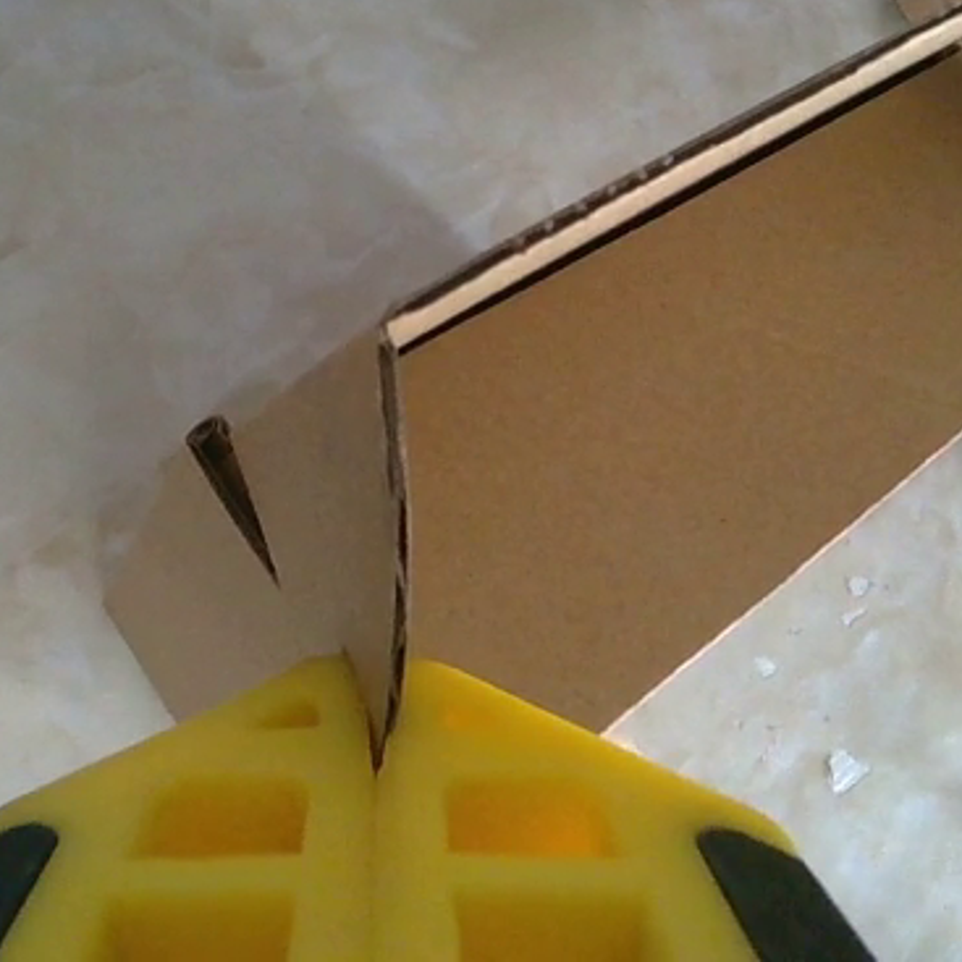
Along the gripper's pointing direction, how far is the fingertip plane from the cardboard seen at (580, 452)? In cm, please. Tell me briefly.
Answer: The gripper's remaining advance to be level with the cardboard seen at (580, 452) is 4.4 centimetres.
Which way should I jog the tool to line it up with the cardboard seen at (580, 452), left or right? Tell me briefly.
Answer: Relative to the end effector, the cardboard seen at (580, 452) falls on the right.
